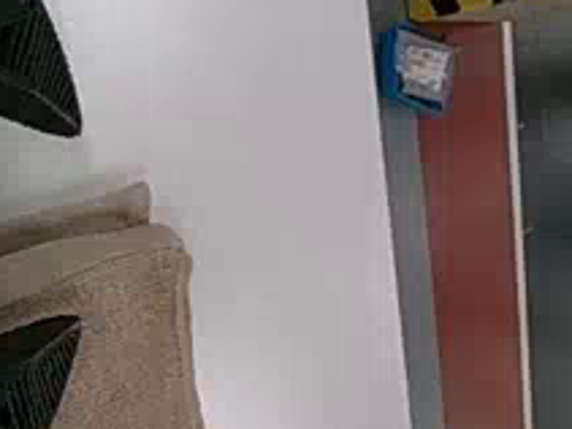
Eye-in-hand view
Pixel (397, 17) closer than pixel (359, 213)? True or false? False.
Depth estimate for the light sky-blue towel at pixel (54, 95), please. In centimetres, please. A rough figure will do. Not in the image.
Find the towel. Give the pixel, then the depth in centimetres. (123, 405), 24 centimeters
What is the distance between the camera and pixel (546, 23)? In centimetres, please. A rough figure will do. ~309 centimeters.
